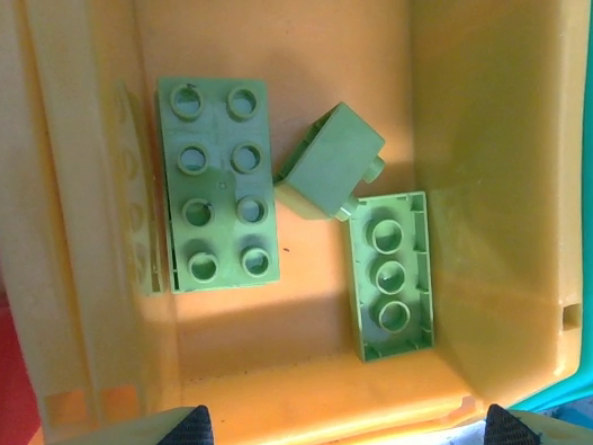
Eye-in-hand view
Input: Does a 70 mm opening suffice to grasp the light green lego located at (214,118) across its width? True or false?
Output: true
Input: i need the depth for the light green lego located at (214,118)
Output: That's 130 mm.
